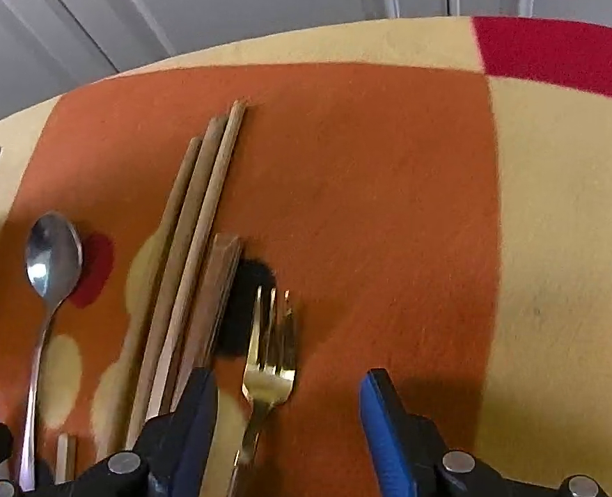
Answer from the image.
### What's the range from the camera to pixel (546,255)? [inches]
5.2

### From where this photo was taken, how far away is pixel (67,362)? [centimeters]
16.3

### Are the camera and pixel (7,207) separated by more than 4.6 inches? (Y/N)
Y

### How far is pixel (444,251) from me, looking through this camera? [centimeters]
14.2

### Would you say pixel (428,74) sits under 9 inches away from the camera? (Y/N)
Y

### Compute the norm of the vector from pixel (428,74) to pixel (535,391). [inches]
5.3

